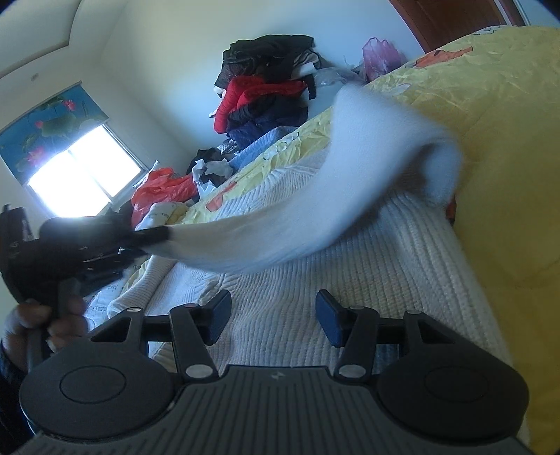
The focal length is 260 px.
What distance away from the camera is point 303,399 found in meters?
0.048

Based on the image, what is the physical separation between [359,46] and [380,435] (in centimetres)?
229.3

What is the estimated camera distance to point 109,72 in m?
2.250

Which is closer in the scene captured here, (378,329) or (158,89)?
(378,329)

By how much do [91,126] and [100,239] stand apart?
277.4 centimetres

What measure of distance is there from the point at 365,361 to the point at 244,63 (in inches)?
75.63

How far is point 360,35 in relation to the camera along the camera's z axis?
1.552 metres

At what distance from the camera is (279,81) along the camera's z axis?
156.6 centimetres

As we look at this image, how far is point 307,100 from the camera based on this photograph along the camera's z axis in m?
1.603

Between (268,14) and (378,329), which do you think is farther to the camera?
(268,14)

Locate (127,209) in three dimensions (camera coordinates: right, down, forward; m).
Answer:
(-0.720, -0.116, 1.112)

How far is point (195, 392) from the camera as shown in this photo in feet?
0.158

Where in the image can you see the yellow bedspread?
[497, 116]

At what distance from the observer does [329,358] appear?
10.6 cm

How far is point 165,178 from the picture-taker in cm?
95.7

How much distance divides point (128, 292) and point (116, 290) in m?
0.288

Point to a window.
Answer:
(84,171)

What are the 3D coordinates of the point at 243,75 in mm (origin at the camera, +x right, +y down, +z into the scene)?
(-227, -1041, 1494)

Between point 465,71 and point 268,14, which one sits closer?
point 465,71
